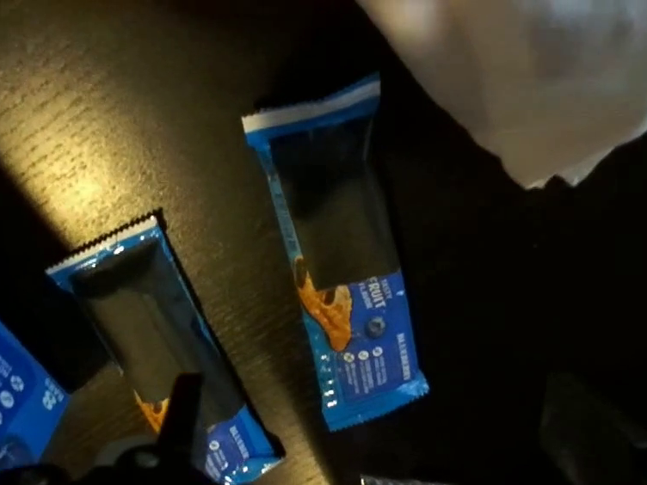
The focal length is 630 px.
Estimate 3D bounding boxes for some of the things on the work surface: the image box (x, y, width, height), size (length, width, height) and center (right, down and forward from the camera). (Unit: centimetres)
blue snack bar wrapper: [243, 76, 185, 355], [14.2, 4.8, 1.5], [1.0, 1.2, 26.4] cm

